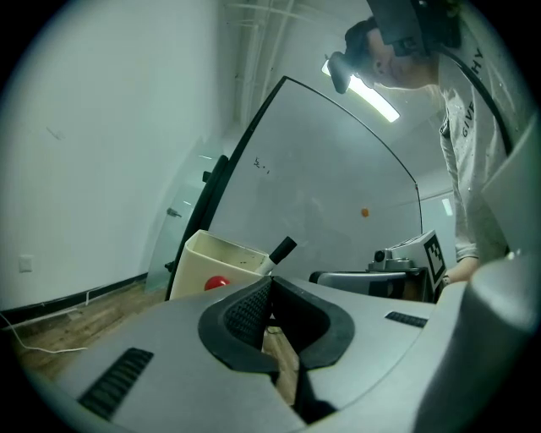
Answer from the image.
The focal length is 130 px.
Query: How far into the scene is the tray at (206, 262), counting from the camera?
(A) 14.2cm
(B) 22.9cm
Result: A
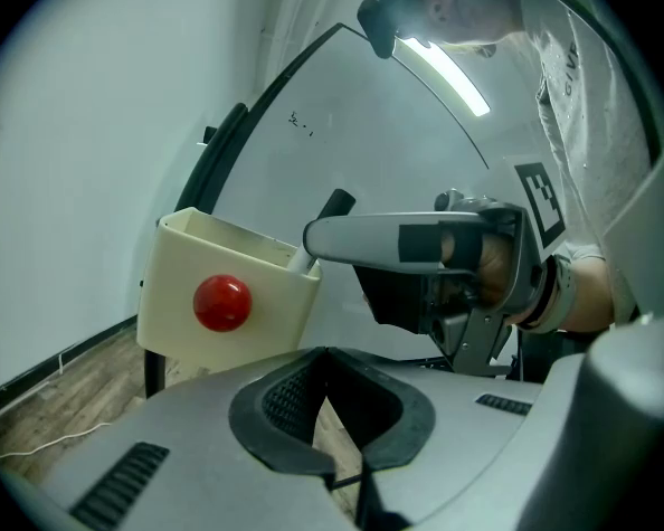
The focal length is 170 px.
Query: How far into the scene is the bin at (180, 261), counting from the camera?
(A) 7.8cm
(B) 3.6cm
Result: A
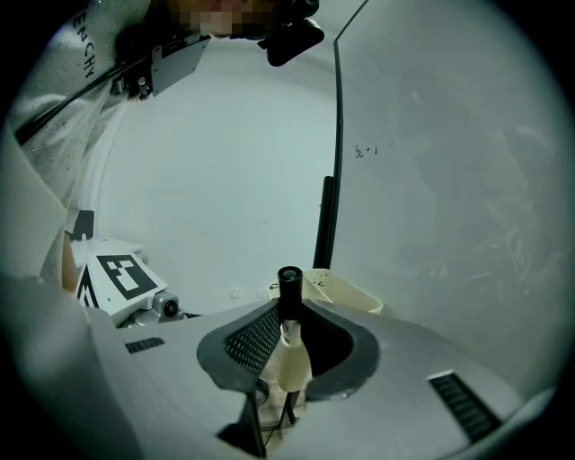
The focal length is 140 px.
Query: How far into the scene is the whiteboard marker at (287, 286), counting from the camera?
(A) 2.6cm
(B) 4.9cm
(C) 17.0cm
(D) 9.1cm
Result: D
